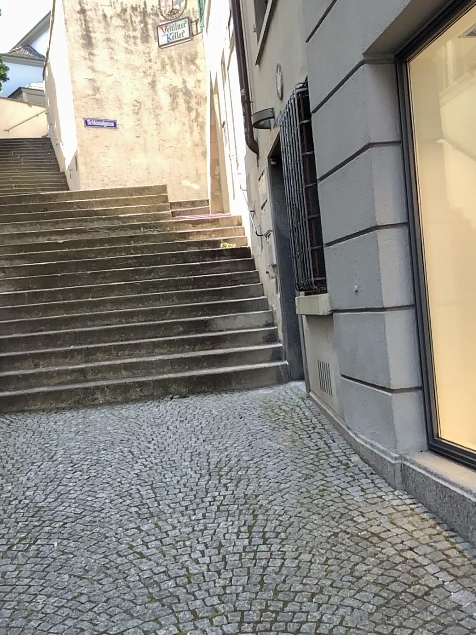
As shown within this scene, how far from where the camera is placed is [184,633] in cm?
237

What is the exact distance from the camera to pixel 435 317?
142 inches

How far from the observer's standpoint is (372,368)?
3.83 meters

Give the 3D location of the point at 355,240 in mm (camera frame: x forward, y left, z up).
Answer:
(3845, -624, 408)

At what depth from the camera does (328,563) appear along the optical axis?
2.80 metres

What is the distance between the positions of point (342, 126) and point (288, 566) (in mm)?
2298

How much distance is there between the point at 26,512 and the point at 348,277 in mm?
2119

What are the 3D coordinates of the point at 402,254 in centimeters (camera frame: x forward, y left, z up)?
(354, -80, 31)

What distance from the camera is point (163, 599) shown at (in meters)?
2.61

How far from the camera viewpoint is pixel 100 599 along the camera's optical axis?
265cm

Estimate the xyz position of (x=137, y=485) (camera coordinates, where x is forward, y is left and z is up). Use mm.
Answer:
(3965, 559, -934)

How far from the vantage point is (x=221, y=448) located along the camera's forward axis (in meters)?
4.60

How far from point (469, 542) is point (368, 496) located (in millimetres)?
691

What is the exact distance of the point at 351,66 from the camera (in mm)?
3604

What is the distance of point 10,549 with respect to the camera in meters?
3.19
